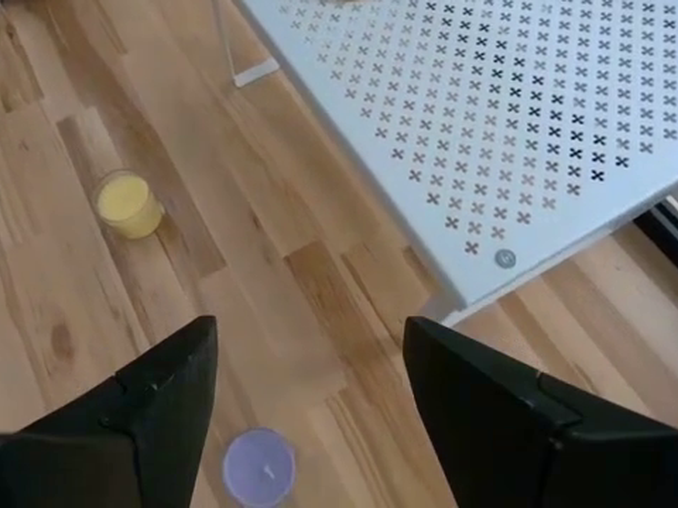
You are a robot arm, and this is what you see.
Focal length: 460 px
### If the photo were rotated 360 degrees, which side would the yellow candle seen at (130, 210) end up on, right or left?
left

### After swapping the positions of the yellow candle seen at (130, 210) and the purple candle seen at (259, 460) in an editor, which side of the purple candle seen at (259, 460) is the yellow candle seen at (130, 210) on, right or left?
right

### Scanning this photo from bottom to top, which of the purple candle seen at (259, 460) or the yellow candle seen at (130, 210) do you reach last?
the yellow candle

